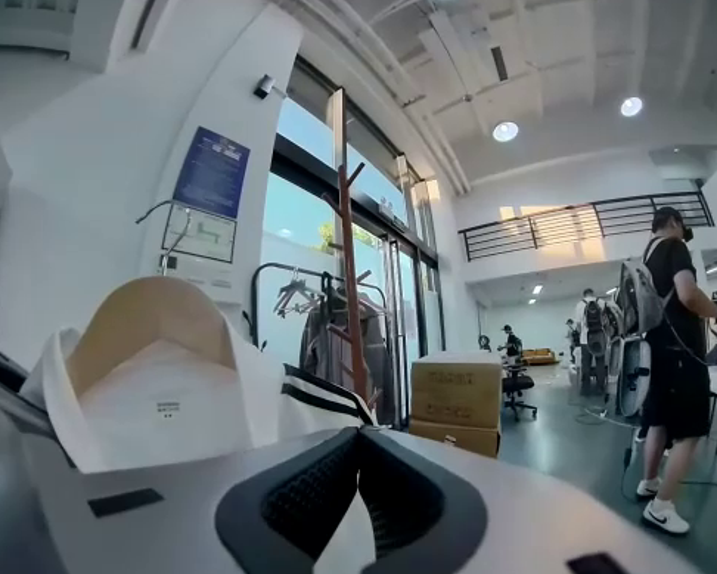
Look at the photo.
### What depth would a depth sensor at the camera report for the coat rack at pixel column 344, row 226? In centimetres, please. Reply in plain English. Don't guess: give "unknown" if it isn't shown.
The coat rack at pixel column 344, row 226 sits 67.2 centimetres from the camera.

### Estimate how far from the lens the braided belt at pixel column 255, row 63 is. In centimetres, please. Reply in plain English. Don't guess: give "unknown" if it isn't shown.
unknown

